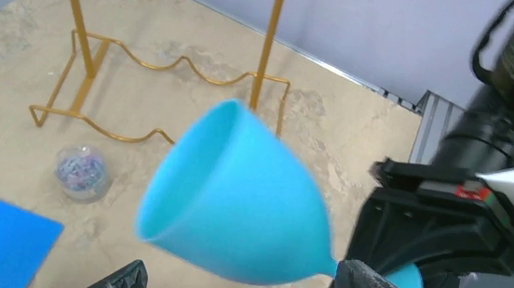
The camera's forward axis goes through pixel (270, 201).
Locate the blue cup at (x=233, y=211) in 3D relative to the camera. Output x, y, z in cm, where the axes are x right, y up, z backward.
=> (-1.6, -0.4, -17.6)
